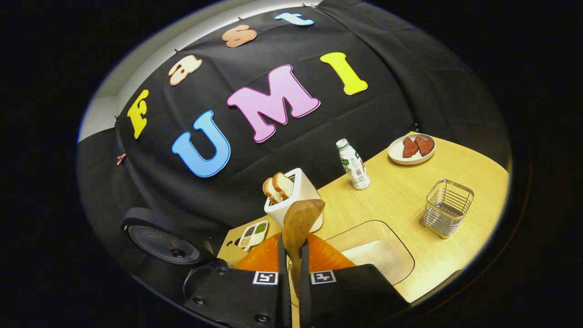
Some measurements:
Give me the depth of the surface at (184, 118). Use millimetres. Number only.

581

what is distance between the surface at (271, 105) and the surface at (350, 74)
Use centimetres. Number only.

46.4

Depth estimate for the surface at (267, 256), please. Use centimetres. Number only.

8.9

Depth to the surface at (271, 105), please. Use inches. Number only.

24.1

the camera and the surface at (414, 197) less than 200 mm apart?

No.

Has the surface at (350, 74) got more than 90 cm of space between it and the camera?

No.

